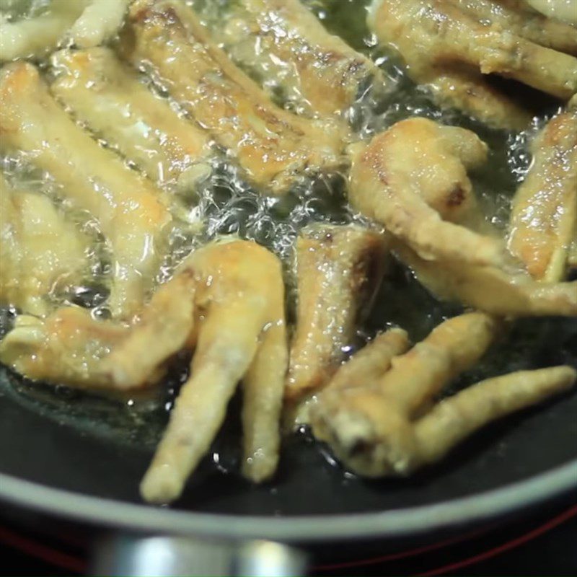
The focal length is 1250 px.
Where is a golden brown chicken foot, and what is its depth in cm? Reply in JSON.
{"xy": [225, 362], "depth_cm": 29.4}
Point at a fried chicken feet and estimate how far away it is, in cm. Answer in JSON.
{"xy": [330, 298], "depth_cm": 31.4}
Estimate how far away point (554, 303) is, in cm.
30.3
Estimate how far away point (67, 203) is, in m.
0.345
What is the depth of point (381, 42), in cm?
38.3
